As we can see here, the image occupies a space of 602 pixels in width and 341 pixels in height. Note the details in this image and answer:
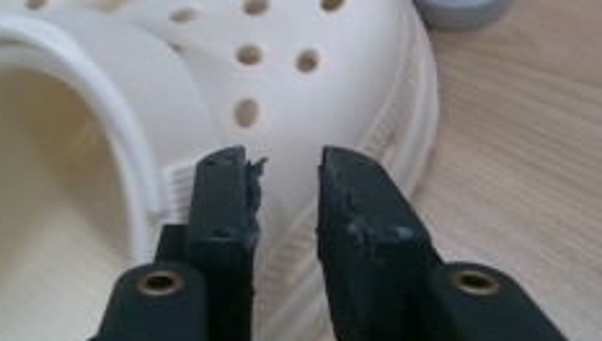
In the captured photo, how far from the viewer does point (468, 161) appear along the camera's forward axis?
19.8 centimetres

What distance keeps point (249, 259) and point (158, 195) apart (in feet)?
0.078

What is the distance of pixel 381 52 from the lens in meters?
0.161

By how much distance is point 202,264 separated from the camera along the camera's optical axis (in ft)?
0.243

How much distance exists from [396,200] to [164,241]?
0.035 metres

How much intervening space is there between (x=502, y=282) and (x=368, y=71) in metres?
0.094

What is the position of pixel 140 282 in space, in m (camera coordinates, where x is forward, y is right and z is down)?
(0.069, -0.020, 0.014)

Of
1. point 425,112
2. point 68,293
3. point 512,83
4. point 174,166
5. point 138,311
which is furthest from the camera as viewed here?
point 512,83

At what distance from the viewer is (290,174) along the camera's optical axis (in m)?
0.131

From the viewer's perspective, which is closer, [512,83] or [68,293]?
[68,293]

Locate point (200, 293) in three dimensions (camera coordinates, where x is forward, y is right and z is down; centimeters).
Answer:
(6.7, -1.2, 1.5)

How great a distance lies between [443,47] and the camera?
22.4 centimetres

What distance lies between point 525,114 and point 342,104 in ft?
0.274

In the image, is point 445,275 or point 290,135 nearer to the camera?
point 445,275

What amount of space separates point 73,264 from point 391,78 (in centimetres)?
11.2

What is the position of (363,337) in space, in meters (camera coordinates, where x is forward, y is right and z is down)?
(0.080, 0.008, 0.023)

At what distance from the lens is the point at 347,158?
0.100 metres

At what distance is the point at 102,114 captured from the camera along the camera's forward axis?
11.1 centimetres

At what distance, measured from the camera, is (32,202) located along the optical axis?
162 mm

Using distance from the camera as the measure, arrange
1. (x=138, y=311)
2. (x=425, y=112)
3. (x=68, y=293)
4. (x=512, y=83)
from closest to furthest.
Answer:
(x=138, y=311) → (x=68, y=293) → (x=425, y=112) → (x=512, y=83)

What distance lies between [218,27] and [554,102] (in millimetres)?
122

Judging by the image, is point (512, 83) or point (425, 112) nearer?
point (425, 112)

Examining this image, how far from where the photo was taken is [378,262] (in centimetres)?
7.7
